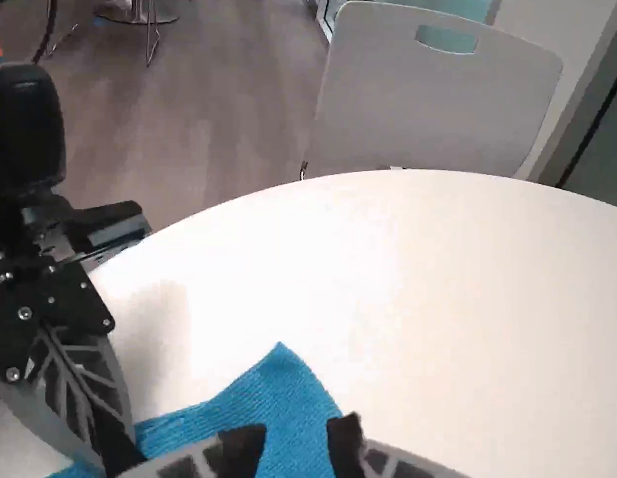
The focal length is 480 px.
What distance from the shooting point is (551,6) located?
3.691 ft

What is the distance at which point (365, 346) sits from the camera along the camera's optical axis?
0.283 m

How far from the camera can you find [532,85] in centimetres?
91.2

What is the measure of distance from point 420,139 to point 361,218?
0.608m

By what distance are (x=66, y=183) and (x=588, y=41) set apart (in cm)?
159.3

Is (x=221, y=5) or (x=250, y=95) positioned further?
(x=221, y=5)

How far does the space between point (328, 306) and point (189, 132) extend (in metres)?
1.939

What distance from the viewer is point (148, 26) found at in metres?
2.906

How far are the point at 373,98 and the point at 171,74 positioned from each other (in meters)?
1.953

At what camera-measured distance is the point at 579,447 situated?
25.1cm

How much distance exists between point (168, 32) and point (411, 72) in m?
2.669

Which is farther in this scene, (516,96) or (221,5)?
(221,5)

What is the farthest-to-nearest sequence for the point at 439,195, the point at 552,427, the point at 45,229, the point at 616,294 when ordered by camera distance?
the point at 439,195 > the point at 616,294 > the point at 552,427 > the point at 45,229

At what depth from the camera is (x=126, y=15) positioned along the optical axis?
3174 millimetres

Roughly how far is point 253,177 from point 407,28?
1.123 metres

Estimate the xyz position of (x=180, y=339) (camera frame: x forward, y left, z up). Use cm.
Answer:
(25.9, 7.1, -5.4)

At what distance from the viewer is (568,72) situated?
1.055 metres

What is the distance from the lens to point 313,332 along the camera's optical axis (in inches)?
11.13

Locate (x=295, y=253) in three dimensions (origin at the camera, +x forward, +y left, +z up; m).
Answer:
(0.339, 0.009, -0.008)

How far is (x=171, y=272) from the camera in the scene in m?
0.300

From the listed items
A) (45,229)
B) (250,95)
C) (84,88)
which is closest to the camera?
(45,229)

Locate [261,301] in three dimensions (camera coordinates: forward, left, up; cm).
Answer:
(29.6, 2.9, -3.7)

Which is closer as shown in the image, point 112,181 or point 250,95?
point 112,181
